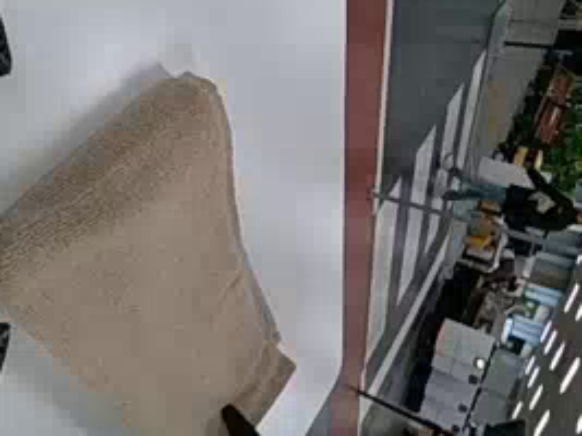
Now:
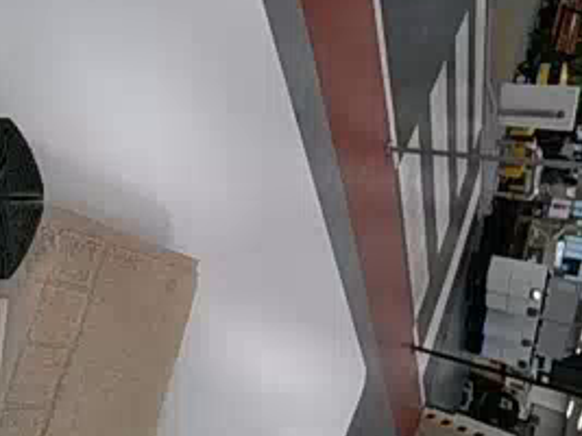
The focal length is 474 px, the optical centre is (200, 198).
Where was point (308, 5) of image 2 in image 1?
hidden
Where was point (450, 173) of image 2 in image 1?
[422, 229]
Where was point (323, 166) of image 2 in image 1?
hidden
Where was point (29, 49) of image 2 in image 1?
out of view
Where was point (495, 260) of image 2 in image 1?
[447, 323]
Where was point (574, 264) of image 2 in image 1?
[518, 343]
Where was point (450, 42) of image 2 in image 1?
[443, 108]
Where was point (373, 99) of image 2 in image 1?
[367, 144]
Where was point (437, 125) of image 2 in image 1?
[418, 180]
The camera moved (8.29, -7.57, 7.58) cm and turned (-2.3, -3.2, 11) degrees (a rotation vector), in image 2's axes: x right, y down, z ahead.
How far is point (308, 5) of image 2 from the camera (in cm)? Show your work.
Same point in image 1: hidden, so can't triangulate
Estimated depth ≈ 216.1 cm
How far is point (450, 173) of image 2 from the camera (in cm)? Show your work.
Same point in image 1: (422, 229)
Lens distortion: small
Without the rotation = (422, 229) rotated by (2.3, 3.2, -11) degrees = (455, 164)
Shift in y = 164 - 173 = -9 px, too small to triangulate
Estimated depth ≈ 507.1 cm
